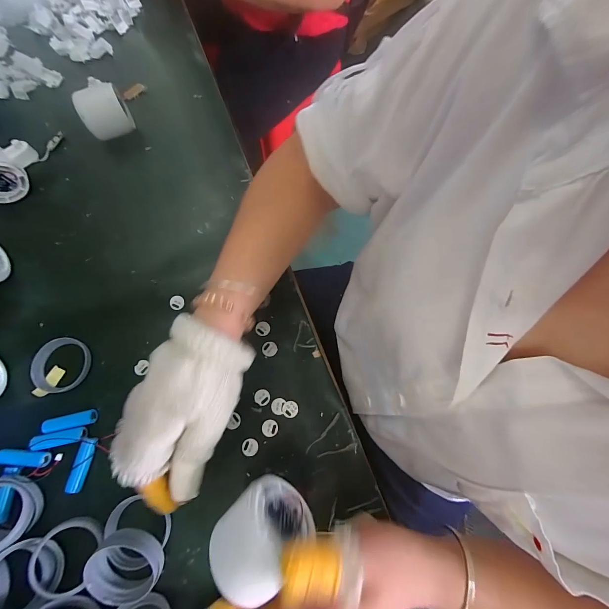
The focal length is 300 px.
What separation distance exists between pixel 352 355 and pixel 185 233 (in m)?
0.26

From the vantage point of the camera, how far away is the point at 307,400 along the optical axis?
32.5cm

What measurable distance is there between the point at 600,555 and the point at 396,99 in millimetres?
286

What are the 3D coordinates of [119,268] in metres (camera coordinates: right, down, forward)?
(-0.229, -0.045, 0.371)

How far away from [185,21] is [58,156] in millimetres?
310

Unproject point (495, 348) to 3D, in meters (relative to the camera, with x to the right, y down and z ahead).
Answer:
(0.110, 0.025, 0.172)

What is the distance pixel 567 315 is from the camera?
0.16m

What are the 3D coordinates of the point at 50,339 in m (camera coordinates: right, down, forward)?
(-0.289, 0.040, 0.342)

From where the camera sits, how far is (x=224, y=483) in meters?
0.30

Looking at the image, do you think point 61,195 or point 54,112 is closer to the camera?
point 61,195

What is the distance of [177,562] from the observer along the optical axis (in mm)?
282

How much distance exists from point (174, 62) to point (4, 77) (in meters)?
0.26

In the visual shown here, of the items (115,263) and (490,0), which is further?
(115,263)

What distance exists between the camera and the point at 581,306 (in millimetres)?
151

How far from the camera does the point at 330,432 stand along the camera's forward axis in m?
0.32

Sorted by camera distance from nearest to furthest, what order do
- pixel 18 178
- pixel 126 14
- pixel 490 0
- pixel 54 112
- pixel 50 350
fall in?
1. pixel 490 0
2. pixel 50 350
3. pixel 18 178
4. pixel 54 112
5. pixel 126 14

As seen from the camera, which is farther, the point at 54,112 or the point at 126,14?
the point at 126,14

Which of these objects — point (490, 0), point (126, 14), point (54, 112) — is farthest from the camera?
point (126, 14)

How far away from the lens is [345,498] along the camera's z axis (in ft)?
0.97

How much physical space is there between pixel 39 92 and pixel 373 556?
27.75 inches

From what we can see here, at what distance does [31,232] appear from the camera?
395 mm

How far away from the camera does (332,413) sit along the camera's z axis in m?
0.32

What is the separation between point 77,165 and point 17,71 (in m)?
0.20
